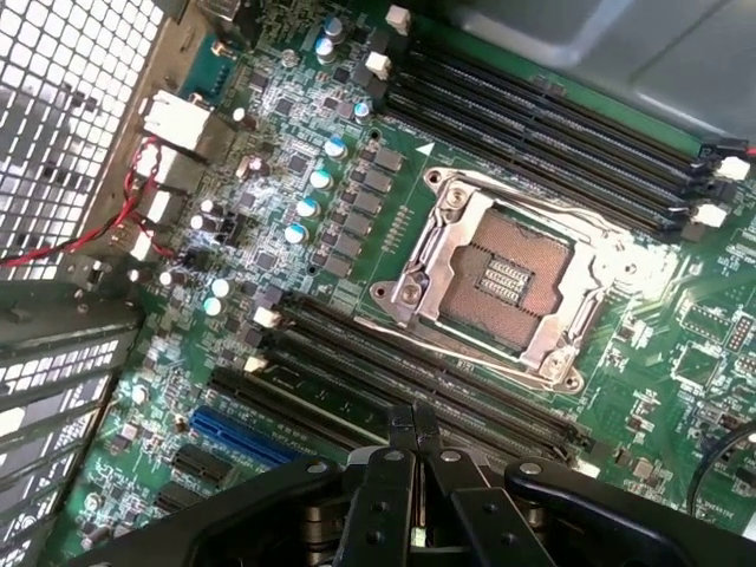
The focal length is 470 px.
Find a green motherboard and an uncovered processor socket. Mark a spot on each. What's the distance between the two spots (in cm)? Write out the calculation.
Green motherboard: pixel (662, 391), depth ≈ 20.1 cm
Uncovered processor socket: pixel (501, 278), depth ≈ 20.4 cm
Difference in the image plane ≈ 8.6 cm
Depth difference = 20.4 − 20.1 = 0.3 cm
Straight-line distance = √(difference in the image plane² + depth difference²) = √(8.6² + 0.3²) = 8.6 cm
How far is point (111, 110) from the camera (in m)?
0.169
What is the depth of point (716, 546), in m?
0.074
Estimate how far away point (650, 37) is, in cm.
15.7
